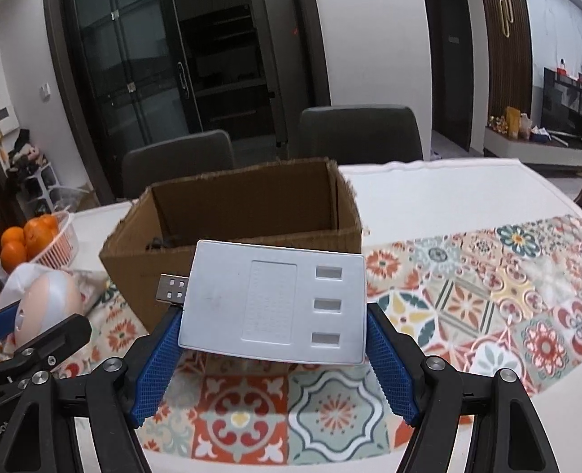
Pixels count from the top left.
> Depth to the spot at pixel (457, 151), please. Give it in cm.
Roughly 252.2 cm.
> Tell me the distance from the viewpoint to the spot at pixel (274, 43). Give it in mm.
Roughly 1278 mm.
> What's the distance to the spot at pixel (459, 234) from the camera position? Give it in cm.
Roughly 39.9 cm.
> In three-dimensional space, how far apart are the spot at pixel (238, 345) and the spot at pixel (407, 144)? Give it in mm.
Roughly 816 mm.
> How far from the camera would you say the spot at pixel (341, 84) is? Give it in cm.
Roughly 123.2 cm.
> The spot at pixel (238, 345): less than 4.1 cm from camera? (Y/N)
N.
